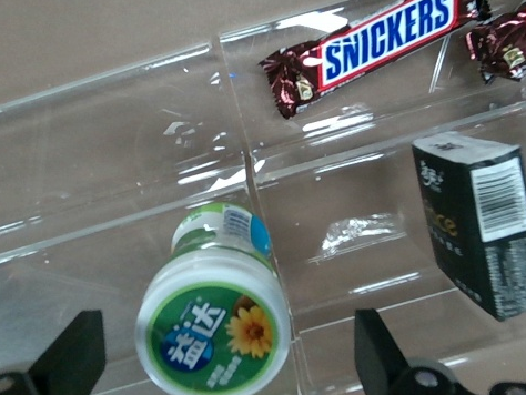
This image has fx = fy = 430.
From the tips of the fingers, how far is it to the green gum near x=215, y=316? Tell me briefly.
10mm, roughly.
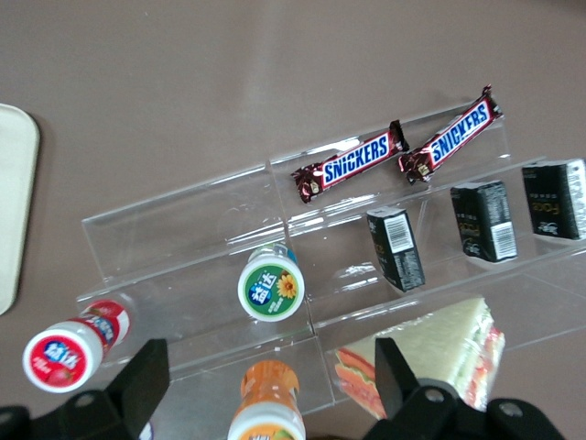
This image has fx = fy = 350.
From the tips of the fingers, how far is it to the orange-lidded bottle near x=268, y=409? Tell me briefly.
119mm, roughly.
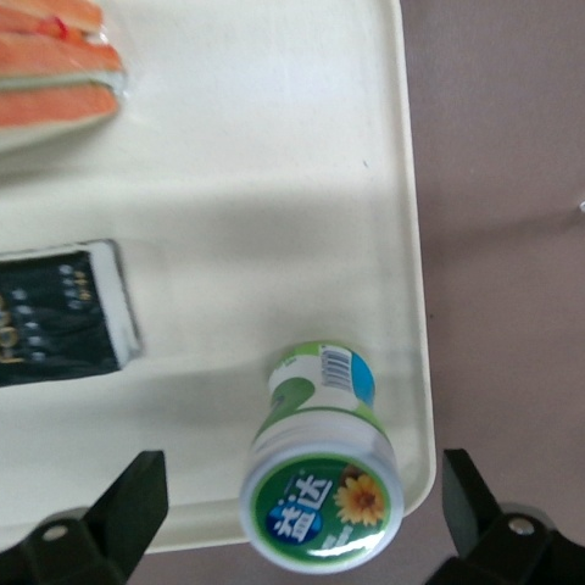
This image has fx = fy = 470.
From the tips of the fingers, how far is it to the green gum near x=322, y=468? Tell me briefly.
10mm, roughly.
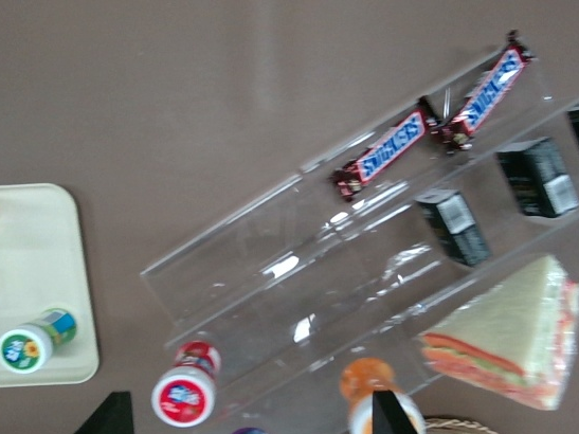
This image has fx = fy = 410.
From the tips of the fingers, how far is it to the sandwich near x=510, y=327? Tell me briefly.
256mm, roughly.
